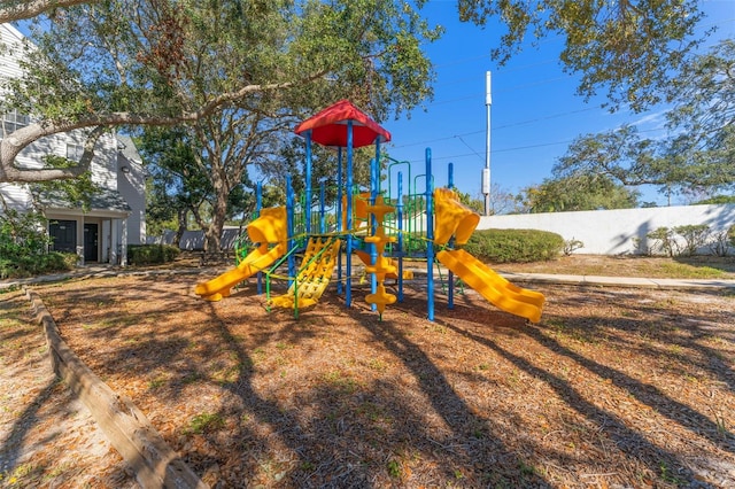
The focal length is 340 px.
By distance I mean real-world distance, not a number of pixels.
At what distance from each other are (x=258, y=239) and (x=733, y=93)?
20.5m

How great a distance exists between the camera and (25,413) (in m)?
2.91

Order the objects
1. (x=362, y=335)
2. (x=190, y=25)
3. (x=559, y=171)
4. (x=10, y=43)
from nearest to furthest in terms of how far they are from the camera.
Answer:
(x=362, y=335) < (x=190, y=25) < (x=10, y=43) < (x=559, y=171)

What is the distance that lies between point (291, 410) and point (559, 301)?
6538mm

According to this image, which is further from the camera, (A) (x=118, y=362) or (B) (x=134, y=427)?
(A) (x=118, y=362)

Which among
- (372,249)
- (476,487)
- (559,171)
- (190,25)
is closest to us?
(476,487)

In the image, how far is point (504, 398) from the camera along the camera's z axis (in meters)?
2.91

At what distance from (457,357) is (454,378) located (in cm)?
61

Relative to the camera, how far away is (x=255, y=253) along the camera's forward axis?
7566 mm

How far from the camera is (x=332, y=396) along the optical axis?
295cm

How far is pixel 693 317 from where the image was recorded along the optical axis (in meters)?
5.64

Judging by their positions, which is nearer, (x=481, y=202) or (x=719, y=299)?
(x=719, y=299)

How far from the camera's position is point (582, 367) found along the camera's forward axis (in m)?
3.60

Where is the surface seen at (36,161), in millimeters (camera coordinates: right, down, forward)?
(-13379, -3362, 13555)

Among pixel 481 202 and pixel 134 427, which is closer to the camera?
pixel 134 427

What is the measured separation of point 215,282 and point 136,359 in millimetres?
3225

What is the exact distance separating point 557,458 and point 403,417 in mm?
1040

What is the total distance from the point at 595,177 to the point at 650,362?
21.5 meters

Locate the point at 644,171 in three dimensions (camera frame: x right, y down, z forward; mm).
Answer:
(16525, -4345, 20000)

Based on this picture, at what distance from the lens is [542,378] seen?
334 centimetres

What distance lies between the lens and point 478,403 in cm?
282

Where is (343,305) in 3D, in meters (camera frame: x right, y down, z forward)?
(-0.48, 1.26, 6.90)

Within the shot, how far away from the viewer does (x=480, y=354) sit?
13.2 ft
